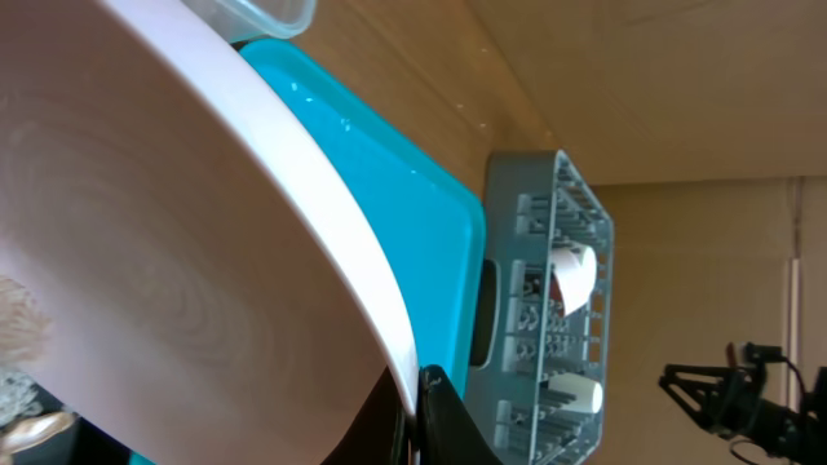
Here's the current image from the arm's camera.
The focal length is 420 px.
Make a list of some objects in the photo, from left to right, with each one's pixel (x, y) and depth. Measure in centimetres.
blue plastic tray: [429, 227], 50.0 cm
gray dish rack: [535, 203], 58.8 cm
white cup: [575, 269], 65.8 cm
white cup: [588, 394], 73.6 cm

